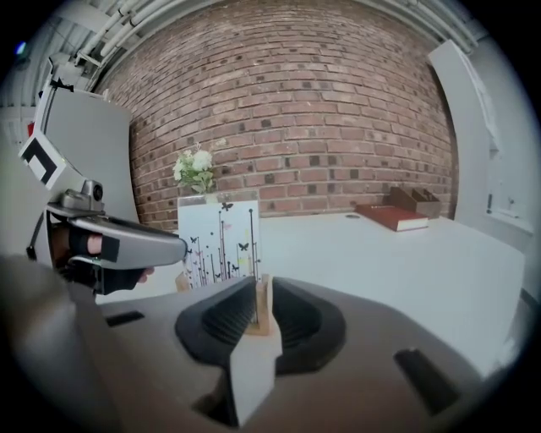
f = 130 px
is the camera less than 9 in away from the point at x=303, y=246 no
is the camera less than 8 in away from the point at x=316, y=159 no
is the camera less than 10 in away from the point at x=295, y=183 no
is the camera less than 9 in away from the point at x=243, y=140 no
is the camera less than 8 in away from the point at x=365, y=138 no
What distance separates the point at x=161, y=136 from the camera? around 50.8 cm
